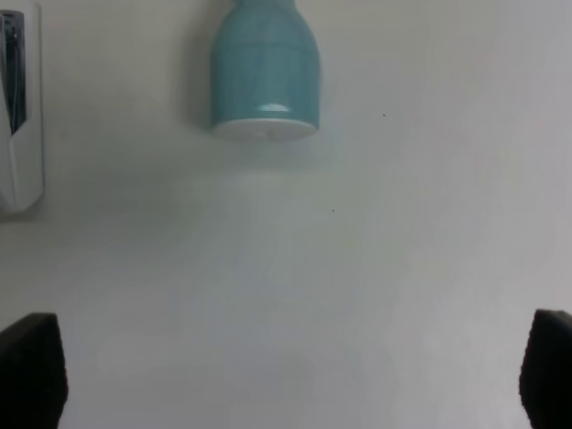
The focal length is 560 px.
<question>What distance is the point at (462, 111) from the camera at?
A) 9.3 cm B) 36.7 cm C) 14.6 cm D) 23.2 cm</question>
<answer>B) 36.7 cm</answer>
<question>What's the depth of the point at (262, 27) in this frame?
A) 8.7 cm B) 29.2 cm C) 19.5 cm D) 13.1 cm</question>
<answer>B) 29.2 cm</answer>
<question>Calculate the distance from the point at (354, 156) to the point at (262, 27).
A) 88.3 cm B) 44.0 cm C) 11.0 cm D) 22.0 cm</question>
<answer>C) 11.0 cm</answer>
<question>how far away is the point at (555, 280) from the point at (462, 111)
A) 3.7 cm B) 12.2 cm C) 5.5 cm D) 8.2 cm</question>
<answer>B) 12.2 cm</answer>
<question>Is distance camera to the point at (82, 301) smaller than 14 cm?
A) Yes B) No</question>
<answer>B) No</answer>
<question>Need depth of the point at (471, 304) from the camera.
A) 3.4 cm B) 35.5 cm C) 16.3 cm D) 7.5 cm</question>
<answer>B) 35.5 cm</answer>
